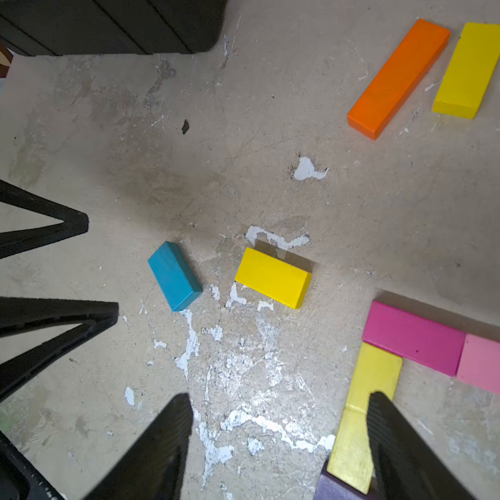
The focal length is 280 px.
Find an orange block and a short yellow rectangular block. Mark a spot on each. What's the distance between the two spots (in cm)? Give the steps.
Orange block: at (421, 47), depth ≈ 22.3 cm
Short yellow rectangular block: at (376, 372), depth ≈ 19.8 cm
Offset across the image ≈ 23.4 cm
Depth offset = 22.3 - 19.8 = 2.5 cm
Total distance = √(offset across the image² + depth offset²) = √(23.4² + 2.5²) = 23.5 cm
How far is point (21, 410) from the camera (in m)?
0.34
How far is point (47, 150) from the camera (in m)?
0.40
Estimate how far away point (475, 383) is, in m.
0.18
